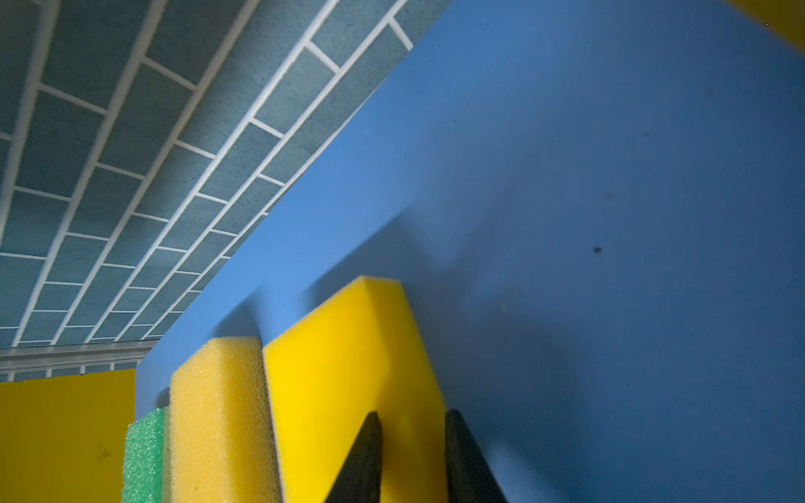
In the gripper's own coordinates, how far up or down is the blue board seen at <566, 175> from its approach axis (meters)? up 0.069 meters
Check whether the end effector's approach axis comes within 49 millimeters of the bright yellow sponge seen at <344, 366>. yes
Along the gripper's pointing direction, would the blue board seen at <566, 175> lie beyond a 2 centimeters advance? yes
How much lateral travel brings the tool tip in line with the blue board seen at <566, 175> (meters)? right 0.054 meters
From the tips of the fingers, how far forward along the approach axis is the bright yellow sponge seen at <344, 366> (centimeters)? 1.6 centimeters
